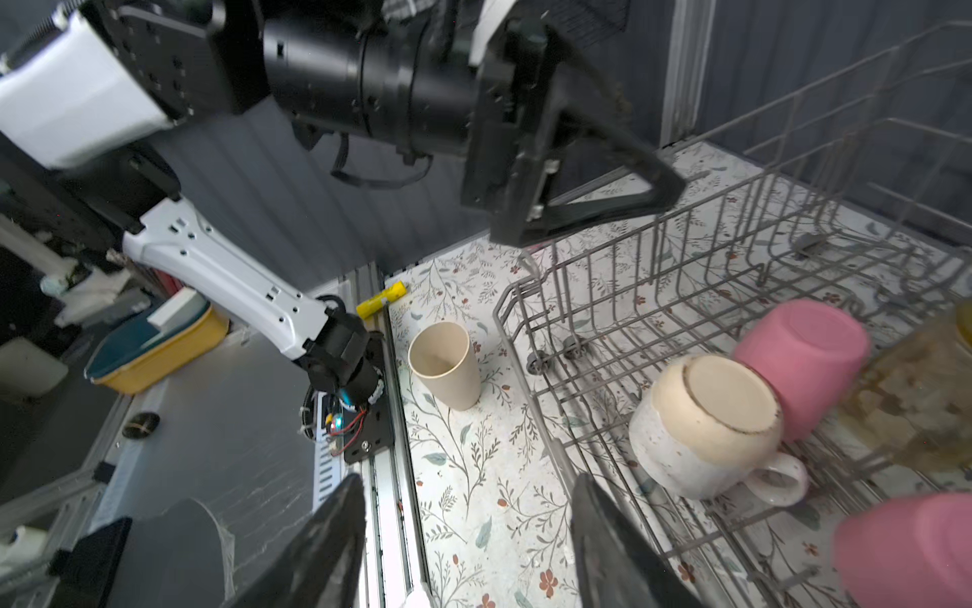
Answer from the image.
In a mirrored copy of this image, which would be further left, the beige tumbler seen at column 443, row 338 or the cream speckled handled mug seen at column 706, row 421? the cream speckled handled mug
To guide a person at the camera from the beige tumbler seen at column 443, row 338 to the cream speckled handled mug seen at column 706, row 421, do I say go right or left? right
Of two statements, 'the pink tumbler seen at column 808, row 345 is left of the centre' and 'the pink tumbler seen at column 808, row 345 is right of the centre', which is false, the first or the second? the first
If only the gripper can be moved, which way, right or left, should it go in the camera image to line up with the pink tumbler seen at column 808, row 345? right
